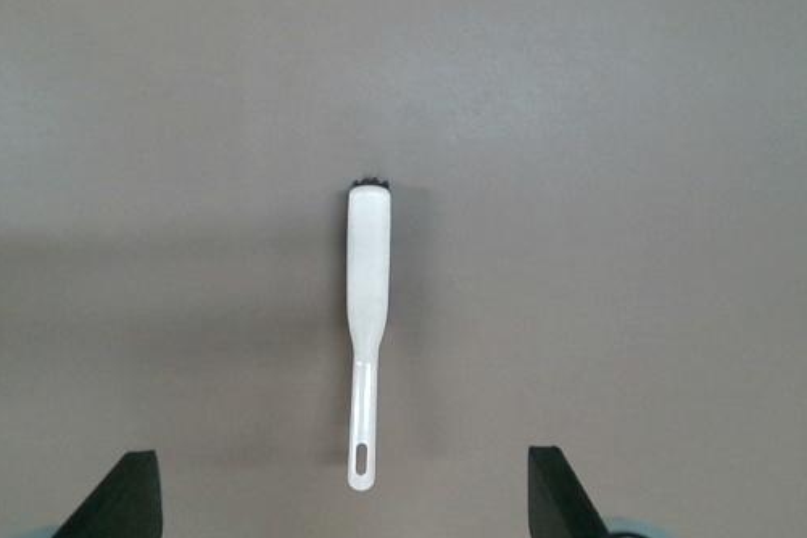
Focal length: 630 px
fingertip plane to the beige brush located at column 368, row 295 (cm):
41
